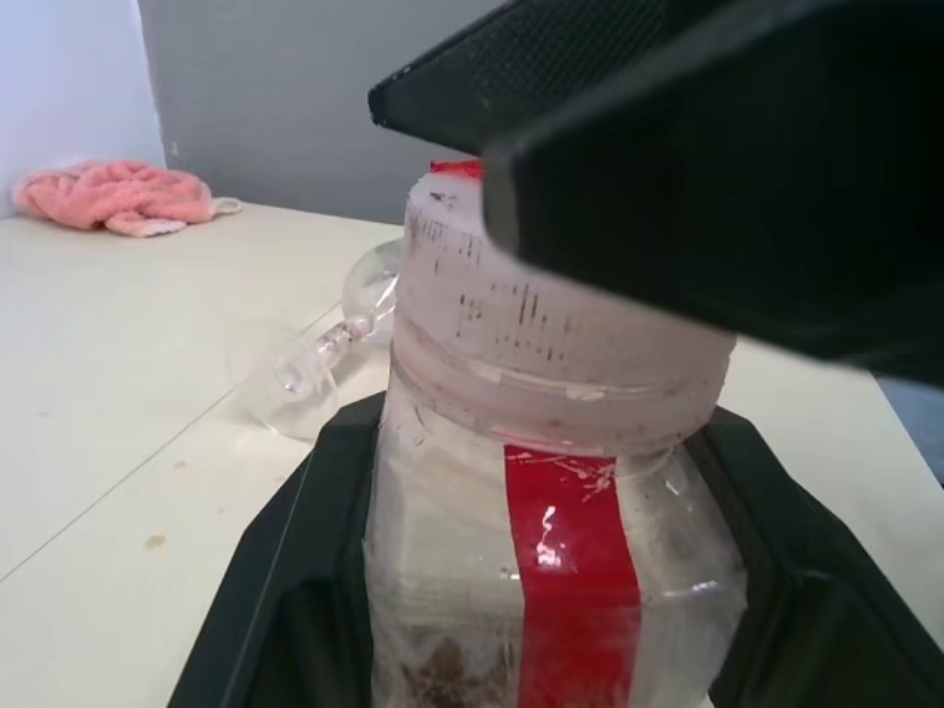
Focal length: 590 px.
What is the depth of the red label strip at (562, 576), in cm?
5.7
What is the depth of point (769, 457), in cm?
6.9
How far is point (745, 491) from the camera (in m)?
0.064
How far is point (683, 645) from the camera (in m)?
0.060
